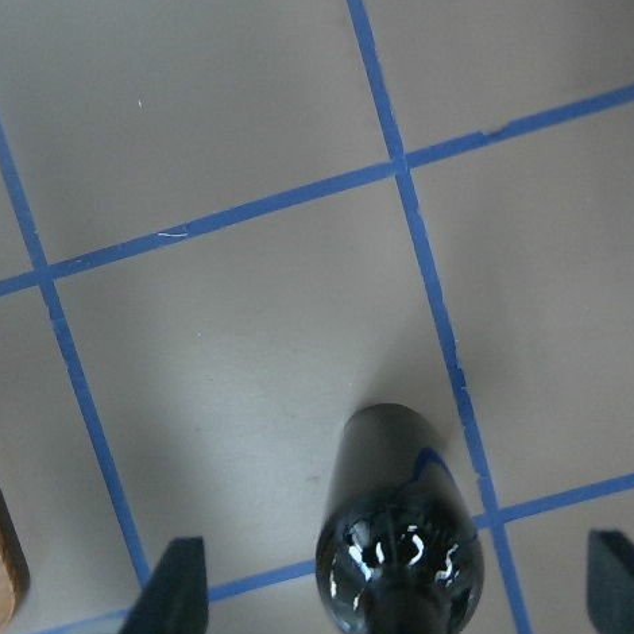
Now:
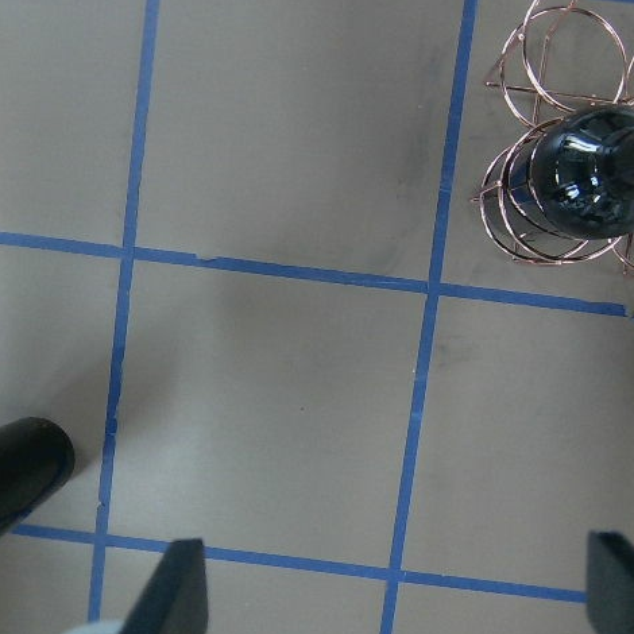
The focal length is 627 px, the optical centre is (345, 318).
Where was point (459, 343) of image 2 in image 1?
out of view
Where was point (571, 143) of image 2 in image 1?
out of view
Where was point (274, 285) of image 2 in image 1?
[591, 127]
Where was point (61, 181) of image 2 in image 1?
[288, 113]
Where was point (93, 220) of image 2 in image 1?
[344, 143]
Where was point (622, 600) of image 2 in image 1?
on the gripper
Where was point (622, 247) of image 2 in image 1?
out of view
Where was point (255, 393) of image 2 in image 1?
[616, 268]
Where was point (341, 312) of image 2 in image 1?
out of view
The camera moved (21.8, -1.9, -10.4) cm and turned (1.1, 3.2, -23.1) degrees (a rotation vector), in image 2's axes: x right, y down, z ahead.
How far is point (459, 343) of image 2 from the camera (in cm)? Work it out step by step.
In image 1: out of view, so can't triangulate
Depth by eye: about 50.1 cm
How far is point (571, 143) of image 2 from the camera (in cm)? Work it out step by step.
In image 1: out of view, so can't triangulate
Depth by eye: about 32.2 cm
